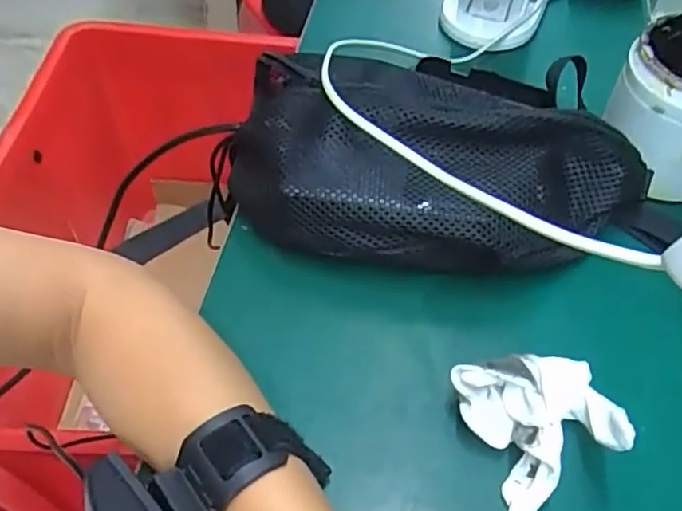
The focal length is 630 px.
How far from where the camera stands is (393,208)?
358mm

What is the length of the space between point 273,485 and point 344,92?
235mm

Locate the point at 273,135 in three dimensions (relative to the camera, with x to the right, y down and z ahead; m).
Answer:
(-0.039, -0.072, 0.392)

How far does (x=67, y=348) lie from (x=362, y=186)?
0.173 meters

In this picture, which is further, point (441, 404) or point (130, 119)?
point (130, 119)

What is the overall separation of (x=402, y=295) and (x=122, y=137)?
2.262 ft

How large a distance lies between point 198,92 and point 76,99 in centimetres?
17.5

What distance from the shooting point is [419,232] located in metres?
0.357

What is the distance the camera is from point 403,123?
0.368 m

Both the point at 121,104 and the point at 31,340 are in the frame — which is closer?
the point at 31,340

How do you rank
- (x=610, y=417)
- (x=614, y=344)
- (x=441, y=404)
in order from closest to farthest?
(x=610, y=417) < (x=441, y=404) < (x=614, y=344)

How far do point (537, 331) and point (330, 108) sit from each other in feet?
0.602

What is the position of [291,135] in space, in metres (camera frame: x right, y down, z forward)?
(-0.028, -0.071, 0.386)

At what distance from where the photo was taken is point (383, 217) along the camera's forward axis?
359 millimetres

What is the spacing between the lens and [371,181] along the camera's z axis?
0.362 meters

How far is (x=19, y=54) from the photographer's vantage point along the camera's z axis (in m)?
1.560

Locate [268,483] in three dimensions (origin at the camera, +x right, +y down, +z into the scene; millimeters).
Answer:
(-29, 92, 252)

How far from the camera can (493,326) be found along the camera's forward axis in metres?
0.376

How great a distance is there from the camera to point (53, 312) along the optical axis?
30.5 cm

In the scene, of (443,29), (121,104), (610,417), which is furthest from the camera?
(121,104)

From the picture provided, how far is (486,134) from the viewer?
0.372 m

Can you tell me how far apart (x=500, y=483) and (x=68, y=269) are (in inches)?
9.32

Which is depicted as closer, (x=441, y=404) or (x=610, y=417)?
(x=610, y=417)
